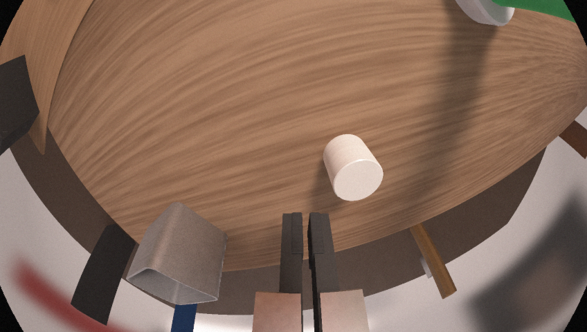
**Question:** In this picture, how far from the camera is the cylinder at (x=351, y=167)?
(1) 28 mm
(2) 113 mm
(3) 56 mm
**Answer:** 2

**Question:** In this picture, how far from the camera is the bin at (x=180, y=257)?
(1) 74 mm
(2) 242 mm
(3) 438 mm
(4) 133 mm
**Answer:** 4

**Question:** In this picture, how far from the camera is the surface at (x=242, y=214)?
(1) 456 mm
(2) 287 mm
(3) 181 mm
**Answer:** 3

